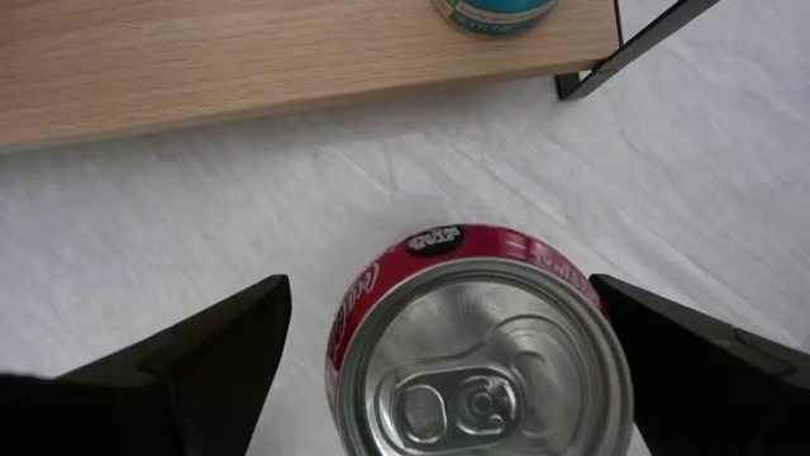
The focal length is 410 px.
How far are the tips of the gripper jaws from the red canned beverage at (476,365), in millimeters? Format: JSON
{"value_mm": 33}
